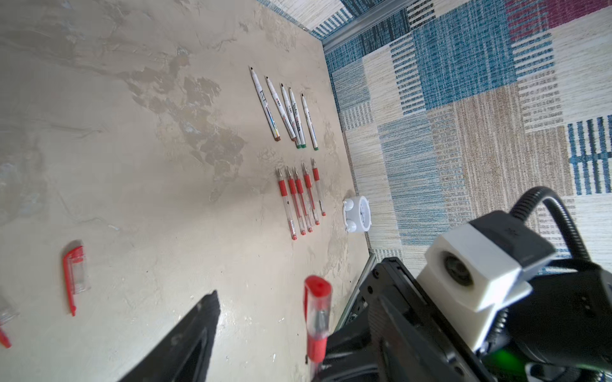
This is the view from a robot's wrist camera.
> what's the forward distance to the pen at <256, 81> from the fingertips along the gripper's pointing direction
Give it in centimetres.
38.0 centimetres
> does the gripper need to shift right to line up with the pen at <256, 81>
No
